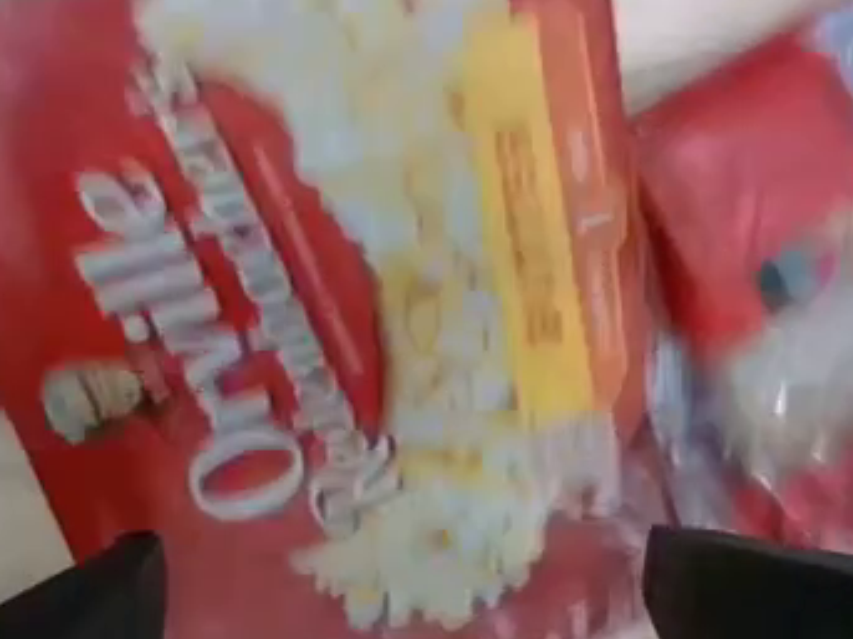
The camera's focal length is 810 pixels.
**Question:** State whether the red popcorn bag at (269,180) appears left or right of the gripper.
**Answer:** Left

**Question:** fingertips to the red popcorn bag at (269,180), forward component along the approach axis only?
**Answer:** Approximately 1.3 in

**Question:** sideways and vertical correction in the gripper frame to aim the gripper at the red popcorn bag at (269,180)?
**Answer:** Left: 0.8 in, then up: 1.9 in

